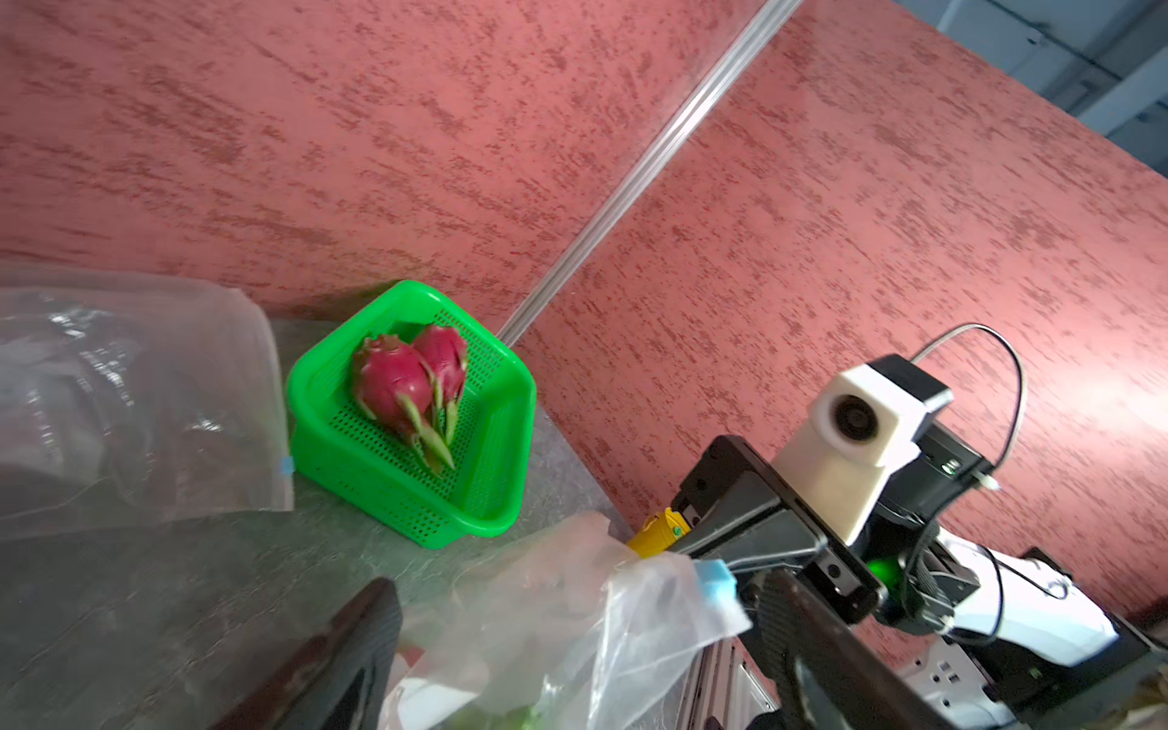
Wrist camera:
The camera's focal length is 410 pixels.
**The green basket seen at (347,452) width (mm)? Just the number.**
268

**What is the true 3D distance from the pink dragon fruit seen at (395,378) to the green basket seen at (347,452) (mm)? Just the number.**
142

